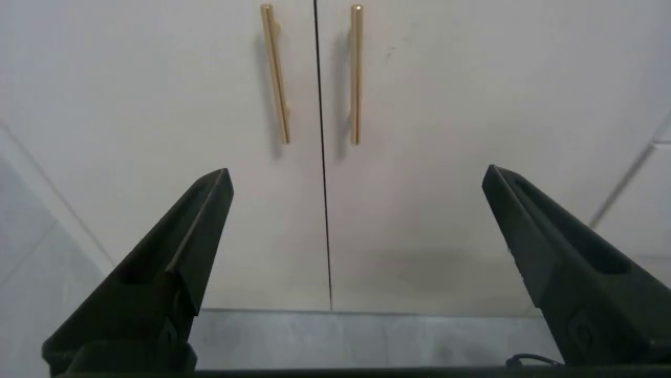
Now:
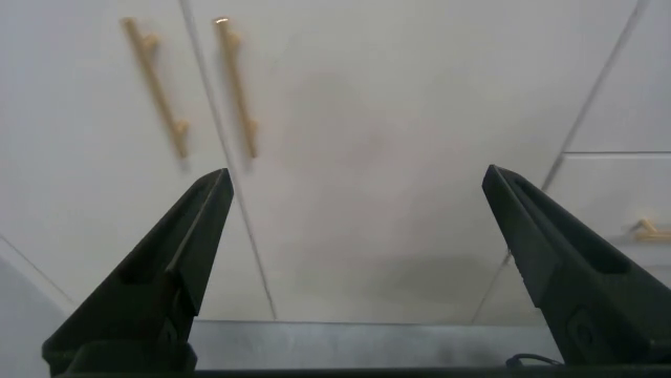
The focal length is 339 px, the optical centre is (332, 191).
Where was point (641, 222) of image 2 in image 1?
out of view
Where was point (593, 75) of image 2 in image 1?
out of view
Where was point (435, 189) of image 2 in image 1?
hidden
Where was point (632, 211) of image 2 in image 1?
out of view
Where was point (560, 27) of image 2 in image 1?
out of view
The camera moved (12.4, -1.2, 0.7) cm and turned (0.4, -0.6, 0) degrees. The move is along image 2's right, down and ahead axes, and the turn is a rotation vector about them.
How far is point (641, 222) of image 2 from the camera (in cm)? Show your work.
In image 1: out of view, so can't triangulate
Depth ≈ 43.2 cm
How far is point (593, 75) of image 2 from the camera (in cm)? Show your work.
In image 1: out of view, so can't triangulate
Depth ≈ 29.6 cm
